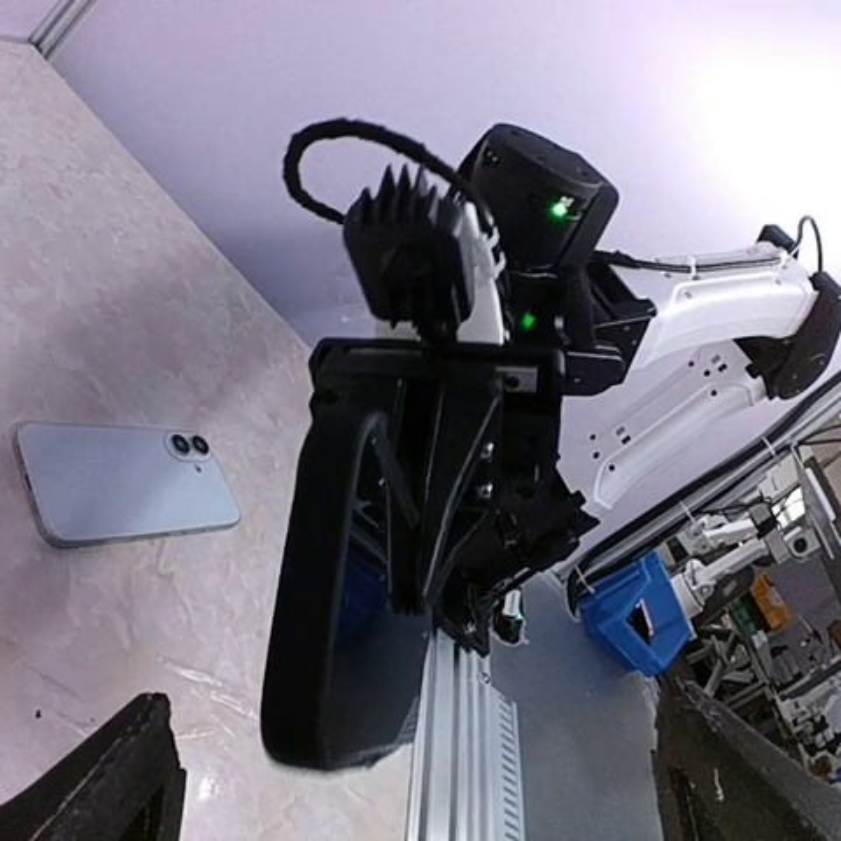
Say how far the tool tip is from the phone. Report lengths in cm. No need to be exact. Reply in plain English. Around 27 cm to the phone.
